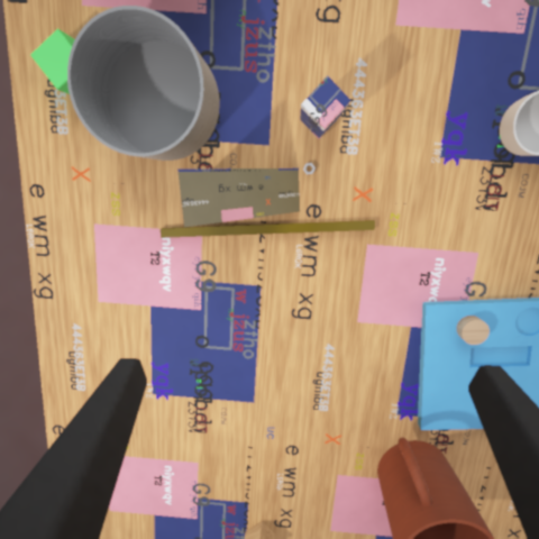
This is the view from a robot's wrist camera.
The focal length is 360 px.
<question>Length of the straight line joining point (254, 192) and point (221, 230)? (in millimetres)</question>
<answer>63</answer>
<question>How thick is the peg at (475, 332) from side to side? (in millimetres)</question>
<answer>26</answer>
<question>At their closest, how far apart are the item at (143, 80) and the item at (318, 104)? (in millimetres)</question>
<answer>74</answer>
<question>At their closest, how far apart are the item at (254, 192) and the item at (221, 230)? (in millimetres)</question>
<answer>10</answer>
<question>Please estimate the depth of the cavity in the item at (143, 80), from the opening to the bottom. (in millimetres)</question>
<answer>58</answer>
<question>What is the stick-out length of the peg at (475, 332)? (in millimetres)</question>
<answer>12</answer>
